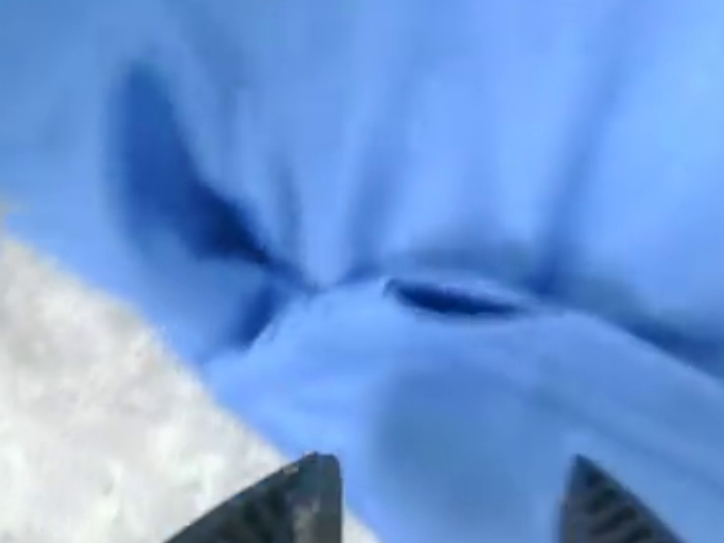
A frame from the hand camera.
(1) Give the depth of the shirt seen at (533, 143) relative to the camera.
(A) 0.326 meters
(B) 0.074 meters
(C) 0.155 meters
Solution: (C)
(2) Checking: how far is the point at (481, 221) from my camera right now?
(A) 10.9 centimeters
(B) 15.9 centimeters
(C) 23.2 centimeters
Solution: (B)
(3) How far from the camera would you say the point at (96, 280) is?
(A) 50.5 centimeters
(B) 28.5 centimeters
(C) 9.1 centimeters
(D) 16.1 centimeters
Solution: (D)
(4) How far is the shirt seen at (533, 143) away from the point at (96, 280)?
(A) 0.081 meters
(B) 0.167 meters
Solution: (A)
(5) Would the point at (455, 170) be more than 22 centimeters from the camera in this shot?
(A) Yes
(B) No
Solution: (B)
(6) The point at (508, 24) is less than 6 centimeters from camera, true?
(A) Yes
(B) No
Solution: (B)
